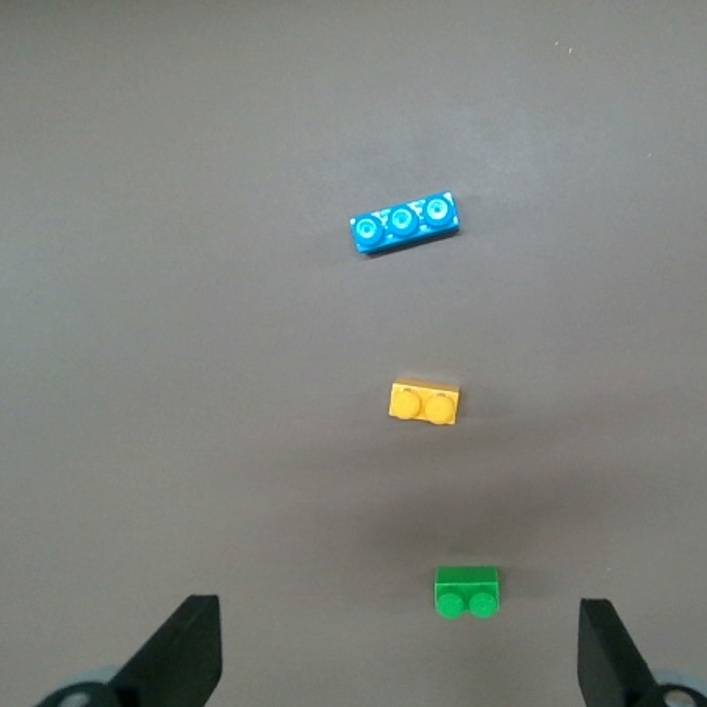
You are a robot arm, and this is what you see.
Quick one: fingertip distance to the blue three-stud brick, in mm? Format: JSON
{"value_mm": 422}
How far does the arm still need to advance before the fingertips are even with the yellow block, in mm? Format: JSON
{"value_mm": 400}
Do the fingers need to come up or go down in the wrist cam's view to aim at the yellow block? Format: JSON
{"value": "up"}
